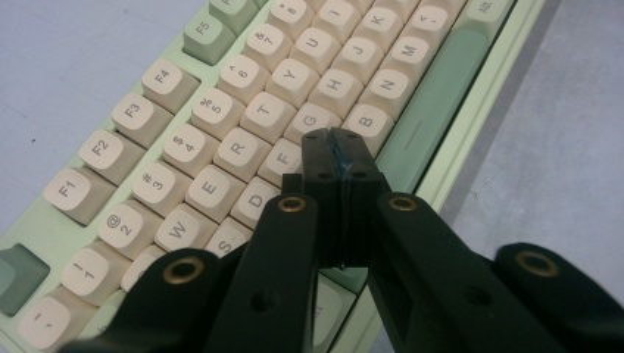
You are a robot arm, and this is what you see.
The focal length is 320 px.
which is deeper point <449, 119> or point <25, 125>
Return JSON.
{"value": "point <25, 125>"}
depth from camera for point <371, 59>
In cm, please. Return JSON.
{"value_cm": 13.3}
Can you tell how far point <309, 38> is from the camera, in cm? Return JSON.
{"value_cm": 13.8}
